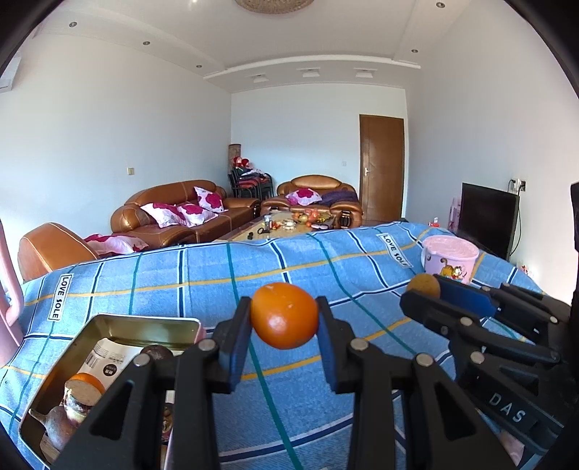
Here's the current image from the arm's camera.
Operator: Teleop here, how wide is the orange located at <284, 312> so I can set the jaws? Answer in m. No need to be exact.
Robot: Something like 0.03m.
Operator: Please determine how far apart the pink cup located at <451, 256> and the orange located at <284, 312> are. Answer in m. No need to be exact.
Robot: About 0.29m, straight-line.
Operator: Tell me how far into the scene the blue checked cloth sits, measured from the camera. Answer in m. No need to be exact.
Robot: It's roughly 0.14m from the lens.
